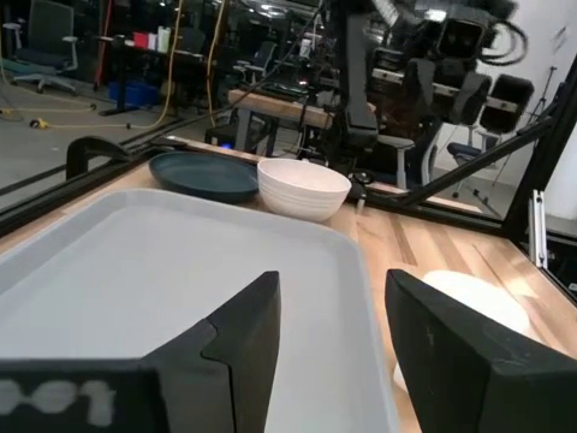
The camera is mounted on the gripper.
<question>What's the depth to point (489, 112), in metres?</question>
<answer>0.456</answer>
<question>Work out how far point (212, 152) is from the camera's viewpoint. Use metres.</question>
<answer>0.838</answer>
<question>At what distance from the camera does point (423, 114) appear, in metres?</question>
<answer>0.446</answer>
